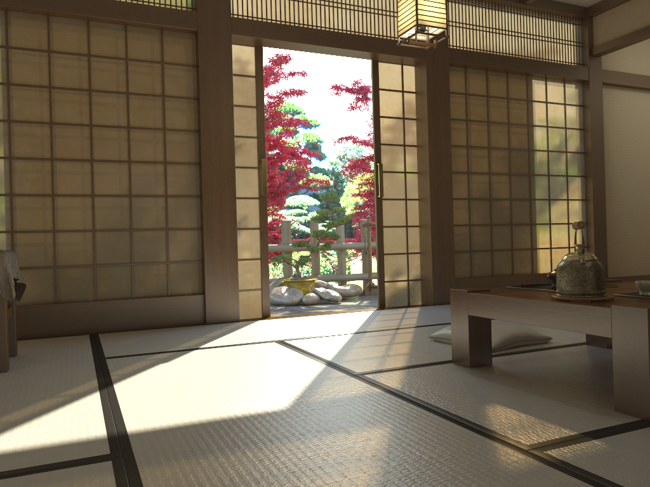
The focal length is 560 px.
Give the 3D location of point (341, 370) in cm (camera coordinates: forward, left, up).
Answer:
(256, -7, -58)

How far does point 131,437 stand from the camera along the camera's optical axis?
1729mm

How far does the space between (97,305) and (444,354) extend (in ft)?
8.13

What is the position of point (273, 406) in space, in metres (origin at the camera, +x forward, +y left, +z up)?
(2.01, 0.18, -0.58)

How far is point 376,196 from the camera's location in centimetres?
507

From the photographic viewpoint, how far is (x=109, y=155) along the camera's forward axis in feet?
13.3

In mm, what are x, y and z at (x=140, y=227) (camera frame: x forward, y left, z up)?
(4145, 1358, 119)

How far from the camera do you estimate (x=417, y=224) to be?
17.2 feet

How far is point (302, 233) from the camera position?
1136cm

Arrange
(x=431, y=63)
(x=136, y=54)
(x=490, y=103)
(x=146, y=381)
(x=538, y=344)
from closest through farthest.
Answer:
(x=146, y=381), (x=538, y=344), (x=136, y=54), (x=431, y=63), (x=490, y=103)

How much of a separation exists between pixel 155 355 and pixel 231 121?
2.02 m

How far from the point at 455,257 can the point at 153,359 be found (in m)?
3.21

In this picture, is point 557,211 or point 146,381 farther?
point 557,211

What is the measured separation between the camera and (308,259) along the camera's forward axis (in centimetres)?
668

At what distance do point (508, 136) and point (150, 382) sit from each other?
437cm

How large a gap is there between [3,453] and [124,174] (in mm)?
2773

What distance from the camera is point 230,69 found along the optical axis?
4.34 m

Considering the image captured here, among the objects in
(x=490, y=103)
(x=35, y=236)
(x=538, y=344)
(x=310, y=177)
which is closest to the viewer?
(x=538, y=344)

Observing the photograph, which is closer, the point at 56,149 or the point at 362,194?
the point at 56,149

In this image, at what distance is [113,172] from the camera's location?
4072 mm

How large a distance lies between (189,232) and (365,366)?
2.16 m

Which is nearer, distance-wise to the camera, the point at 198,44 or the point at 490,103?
the point at 198,44

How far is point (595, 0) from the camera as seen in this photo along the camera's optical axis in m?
5.74
